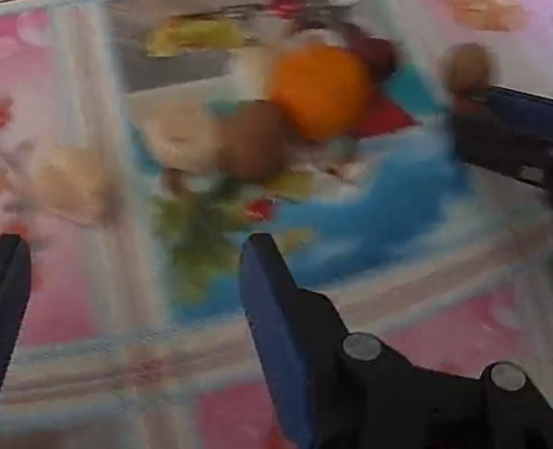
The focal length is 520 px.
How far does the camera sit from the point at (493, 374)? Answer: 3.3 in
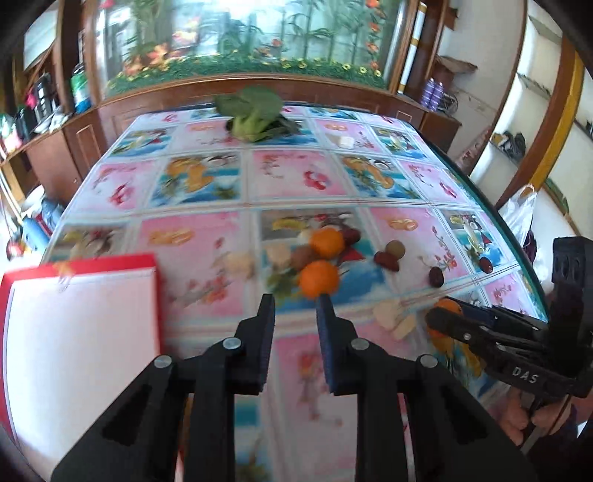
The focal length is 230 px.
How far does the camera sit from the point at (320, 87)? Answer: 40.6 in
